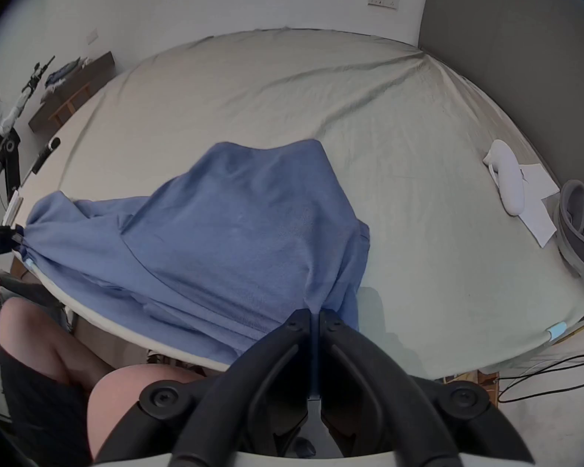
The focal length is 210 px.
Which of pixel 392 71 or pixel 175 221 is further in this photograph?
pixel 392 71

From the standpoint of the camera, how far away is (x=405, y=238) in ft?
0.580

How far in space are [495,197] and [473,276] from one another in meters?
0.140

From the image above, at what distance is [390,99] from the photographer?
12.13 inches

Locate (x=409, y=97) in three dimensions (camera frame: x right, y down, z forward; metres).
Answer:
(0.230, -0.274, 0.318)

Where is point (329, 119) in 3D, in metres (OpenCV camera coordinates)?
(0.052, -0.164, 0.271)

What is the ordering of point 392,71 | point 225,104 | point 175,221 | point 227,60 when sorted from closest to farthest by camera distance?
point 175,221 → point 225,104 → point 392,71 → point 227,60

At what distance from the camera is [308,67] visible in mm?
404

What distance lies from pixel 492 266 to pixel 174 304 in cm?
30.2

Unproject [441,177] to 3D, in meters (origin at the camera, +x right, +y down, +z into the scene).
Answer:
(0.183, -0.068, 0.210)

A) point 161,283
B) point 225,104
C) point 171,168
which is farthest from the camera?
point 225,104

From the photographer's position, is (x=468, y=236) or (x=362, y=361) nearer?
(x=362, y=361)

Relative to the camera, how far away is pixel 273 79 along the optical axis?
0.366 metres

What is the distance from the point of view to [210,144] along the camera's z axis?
0.261 meters

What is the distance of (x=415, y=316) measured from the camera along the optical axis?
14.3cm

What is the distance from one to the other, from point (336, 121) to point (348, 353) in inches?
11.41

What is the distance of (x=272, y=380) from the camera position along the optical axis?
6.0 centimetres

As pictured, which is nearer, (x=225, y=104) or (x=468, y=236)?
(x=468, y=236)

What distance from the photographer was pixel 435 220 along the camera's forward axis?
18.3 cm

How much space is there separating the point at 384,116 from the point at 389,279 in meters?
0.257

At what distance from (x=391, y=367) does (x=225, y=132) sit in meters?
0.317

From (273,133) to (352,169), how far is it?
0.119 m

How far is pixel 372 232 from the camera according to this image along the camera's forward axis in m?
0.182
